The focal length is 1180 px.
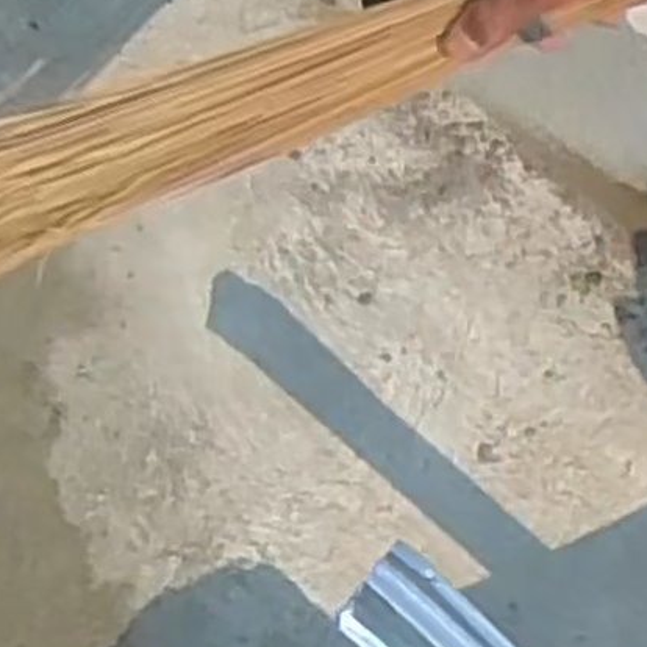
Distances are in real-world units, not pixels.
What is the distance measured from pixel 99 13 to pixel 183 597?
500 millimetres

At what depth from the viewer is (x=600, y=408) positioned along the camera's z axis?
3.032 feet

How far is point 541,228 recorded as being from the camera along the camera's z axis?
966mm

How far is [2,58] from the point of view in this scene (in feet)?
3.317

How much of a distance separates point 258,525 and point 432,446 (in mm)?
145

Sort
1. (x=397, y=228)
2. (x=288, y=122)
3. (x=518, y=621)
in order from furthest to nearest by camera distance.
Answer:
(x=397, y=228)
(x=518, y=621)
(x=288, y=122)

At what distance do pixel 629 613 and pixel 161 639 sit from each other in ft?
1.130

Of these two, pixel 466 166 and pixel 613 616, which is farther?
pixel 466 166

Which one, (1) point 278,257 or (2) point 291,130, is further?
(1) point 278,257

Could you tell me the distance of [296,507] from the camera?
905 millimetres

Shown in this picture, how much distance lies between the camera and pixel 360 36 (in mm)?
579

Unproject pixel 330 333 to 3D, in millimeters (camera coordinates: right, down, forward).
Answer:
(6, 8, 944)

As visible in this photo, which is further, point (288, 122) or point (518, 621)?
point (518, 621)

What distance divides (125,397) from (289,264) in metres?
0.167

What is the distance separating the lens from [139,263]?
95.6cm

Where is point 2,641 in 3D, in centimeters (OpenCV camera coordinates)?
(-23.1, 22.8, 87.4)

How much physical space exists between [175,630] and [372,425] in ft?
0.686

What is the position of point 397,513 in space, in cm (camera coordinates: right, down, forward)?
(5.6, 14.2, 90.1)

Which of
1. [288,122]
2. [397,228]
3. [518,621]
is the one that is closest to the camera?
[288,122]

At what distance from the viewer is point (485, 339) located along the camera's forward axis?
0.944 m

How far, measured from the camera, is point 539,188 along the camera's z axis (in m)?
0.977

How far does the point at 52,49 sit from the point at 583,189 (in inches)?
18.47

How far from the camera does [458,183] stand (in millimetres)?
982
